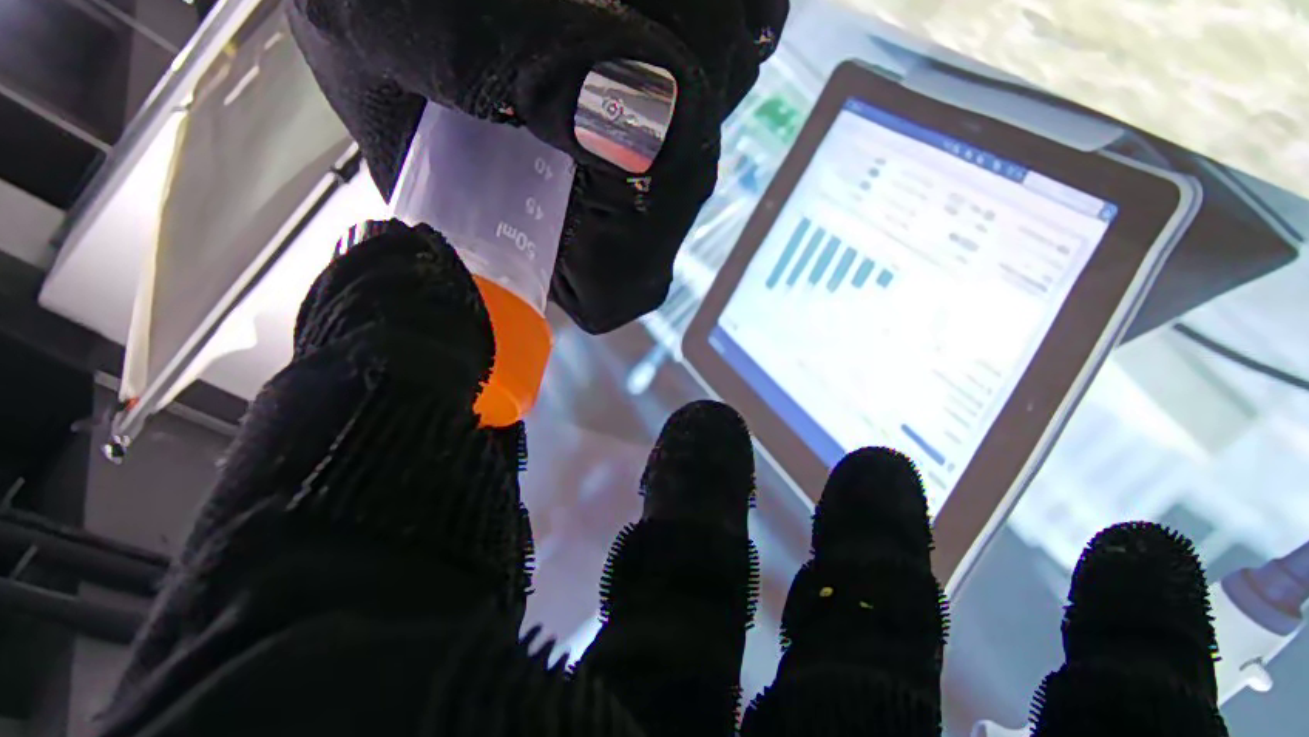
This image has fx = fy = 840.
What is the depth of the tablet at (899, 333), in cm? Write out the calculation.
True size ≈ 37.6 cm
Endpoints: (804, 493), (1021, 130)
Apparent size = √((1021 − 804)² + (493 − 130)²) = 423 px
Depth = focal length × true size / apparent size = 840 × 37.6 / 423 = 74.7 cm
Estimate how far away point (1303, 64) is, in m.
0.362
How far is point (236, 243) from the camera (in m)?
1.520
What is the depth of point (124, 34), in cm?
439.9
